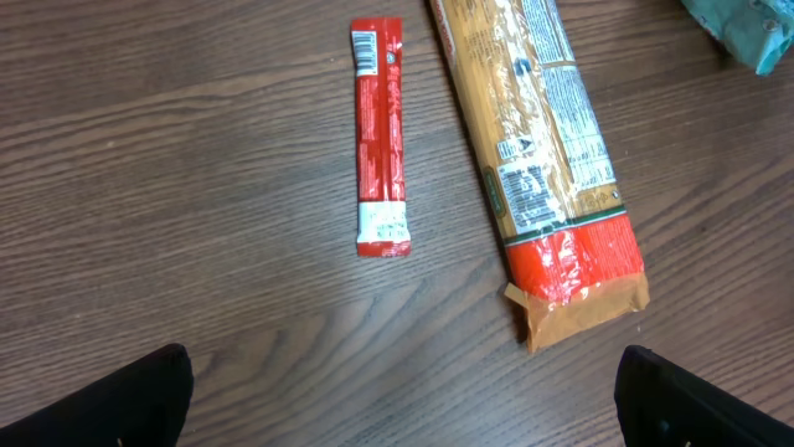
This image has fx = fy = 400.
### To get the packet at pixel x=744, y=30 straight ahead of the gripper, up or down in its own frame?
Up

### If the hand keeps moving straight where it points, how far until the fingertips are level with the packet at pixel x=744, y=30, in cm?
Around 24.3 cm

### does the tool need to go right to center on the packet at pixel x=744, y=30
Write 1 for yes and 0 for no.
1

